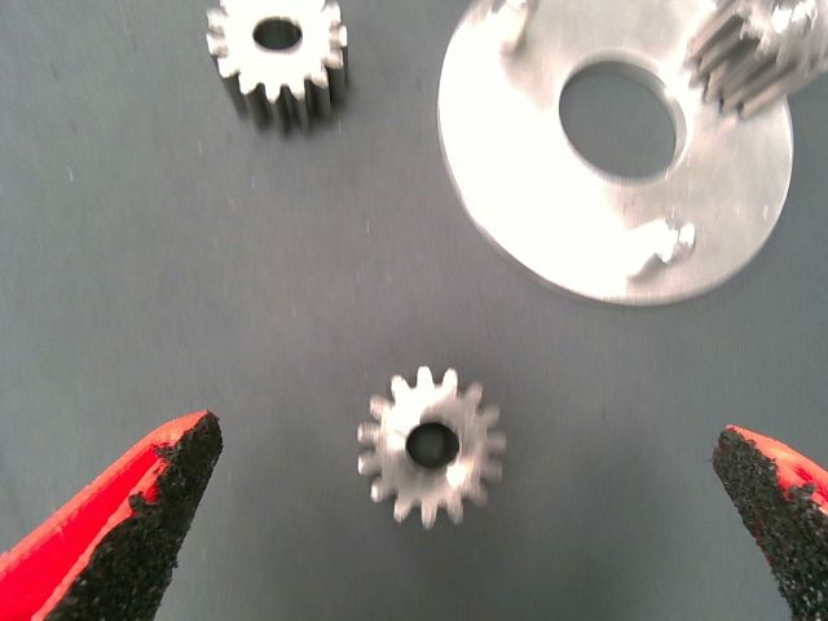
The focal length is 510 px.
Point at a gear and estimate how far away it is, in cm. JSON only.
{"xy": [427, 478], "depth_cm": 13.7}
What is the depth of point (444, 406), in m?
0.14
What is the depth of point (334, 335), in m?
0.16
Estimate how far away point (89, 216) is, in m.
0.16
